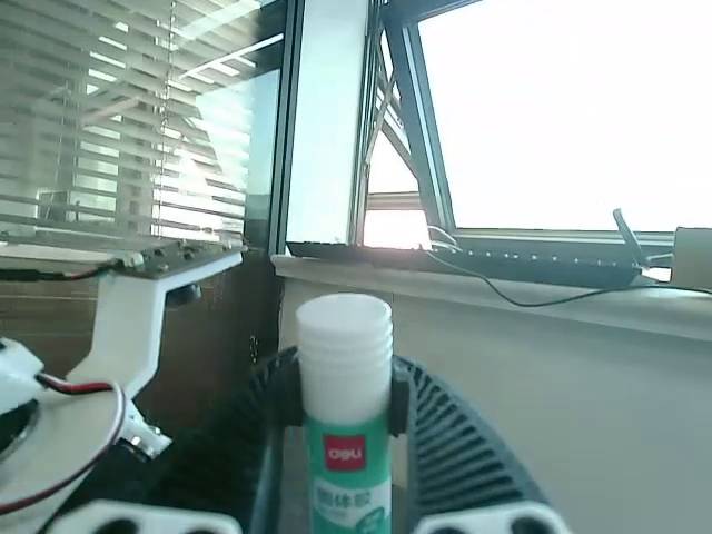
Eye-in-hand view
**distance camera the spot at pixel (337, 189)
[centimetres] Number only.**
79.1

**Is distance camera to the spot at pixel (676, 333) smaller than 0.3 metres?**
No.

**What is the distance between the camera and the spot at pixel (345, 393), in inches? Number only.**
4.4

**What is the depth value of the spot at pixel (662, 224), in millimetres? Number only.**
605

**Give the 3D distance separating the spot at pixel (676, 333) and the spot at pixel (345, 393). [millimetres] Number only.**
389

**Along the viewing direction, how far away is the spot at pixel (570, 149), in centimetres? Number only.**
67.4

